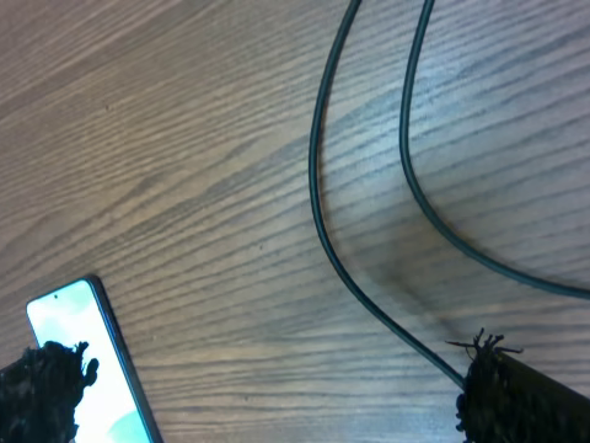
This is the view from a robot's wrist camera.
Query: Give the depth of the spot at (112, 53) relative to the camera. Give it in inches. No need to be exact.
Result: 10
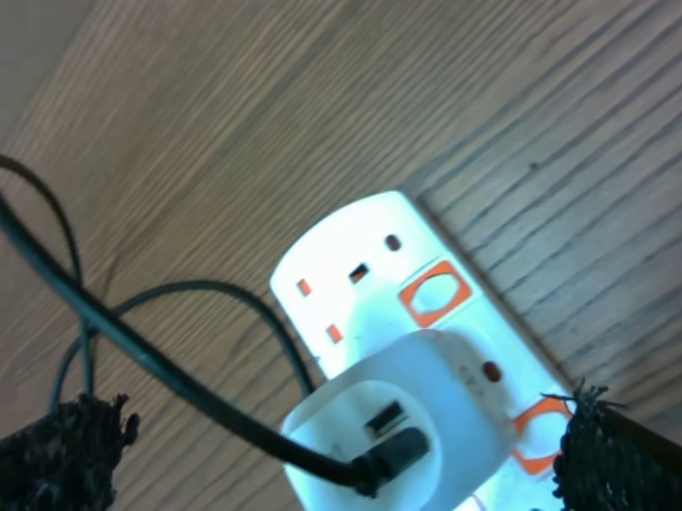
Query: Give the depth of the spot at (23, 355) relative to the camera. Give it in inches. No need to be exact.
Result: 13
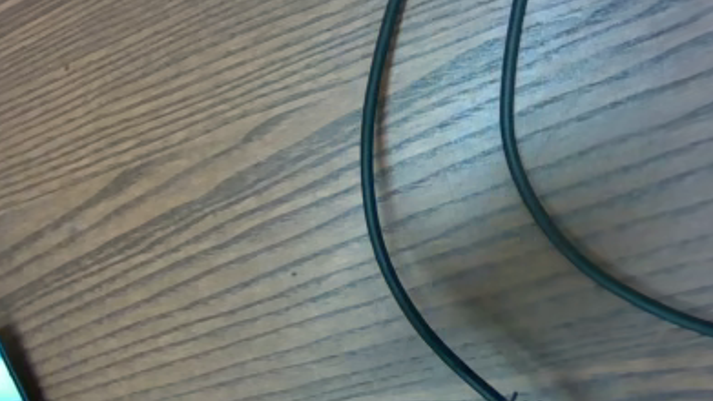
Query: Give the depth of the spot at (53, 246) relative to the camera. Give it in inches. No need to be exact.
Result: 11
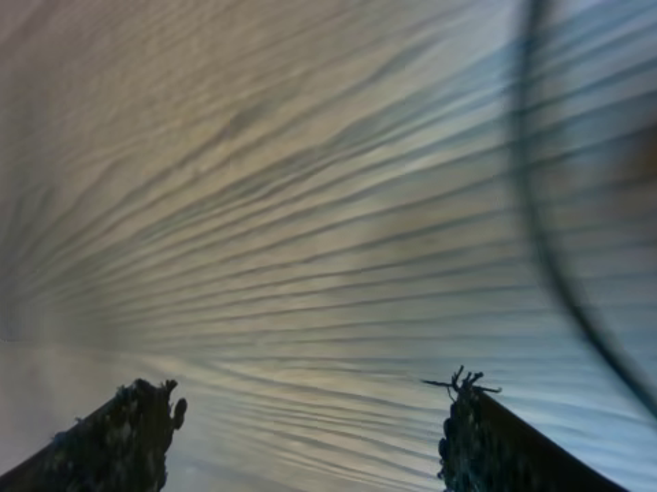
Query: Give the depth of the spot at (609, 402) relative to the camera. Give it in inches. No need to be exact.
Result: 6
